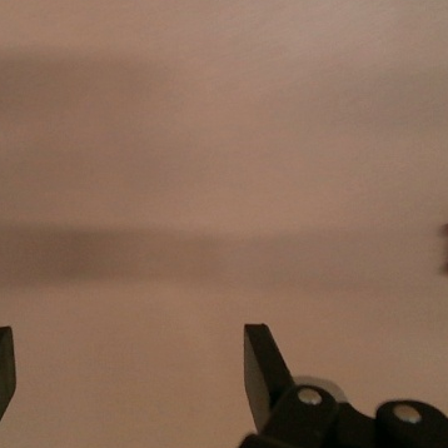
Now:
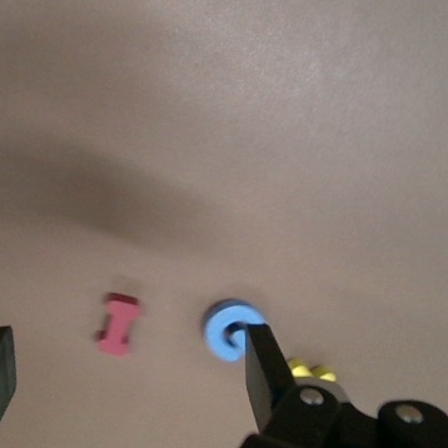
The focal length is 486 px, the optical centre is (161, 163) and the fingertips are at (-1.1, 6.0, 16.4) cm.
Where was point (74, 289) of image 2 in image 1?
[410, 233]
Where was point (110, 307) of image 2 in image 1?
out of view
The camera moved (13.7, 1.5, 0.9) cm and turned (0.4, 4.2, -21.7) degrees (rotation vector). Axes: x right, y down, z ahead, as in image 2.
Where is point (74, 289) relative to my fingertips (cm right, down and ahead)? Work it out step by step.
Same point in image 1: (410, 233)
Lens distortion: small
Corrected for the turn = (410, 233) rotated by (-0.4, -4.2, 21.7) degrees = (325, 312)
Disparity in x = 325 - 74 = 251 px
Pixels from centre = 325 - 161 = 164 px
Depth = (focal length * move right - pixels from centre * move ahead) / disparity = (486 * 13.7 - 164 * 0.9) / 251 = (6658.2 - 147.6) / 251 = 6510.6 / 251 = 25.9 cm
Right of the camera = (x - centre x) * depth / focal length = (74 - 161) * 25.9 / 486 = -4.6 cm
Down from the camera = (y - centre y) * depth / focal length = (289 - 163) * 25.9 / 486 = 6.7 cm
From the fingertips = (right, down, depth) - fingertips = (-4.6, 6.7, 25.9) - (-1.1, 6.0, 16.4) = (-3.5, 0.7, 9.5) cm
Between the fingers? no
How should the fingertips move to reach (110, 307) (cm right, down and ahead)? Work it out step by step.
Same point in image 1: out of view, so can't triangulate
Depth by eye: about 24.5 cm
Right of the camera = (x - centre x) * depth / focal length = (110 - 161) * 24.5 / 486 = -2.6 cm
Down from the camera = (y - centre y) * depth / focal length = (307 - 163) * 24.5 / 486 = 7.3 cm
From the fingertips = (right, down, depth) - fingertips = (-2.6, 7.3, 24.5) - (-1.1, 6.0, 16.4) = (-1.5, 1.3, 8.1) cm
Between the fingers? no
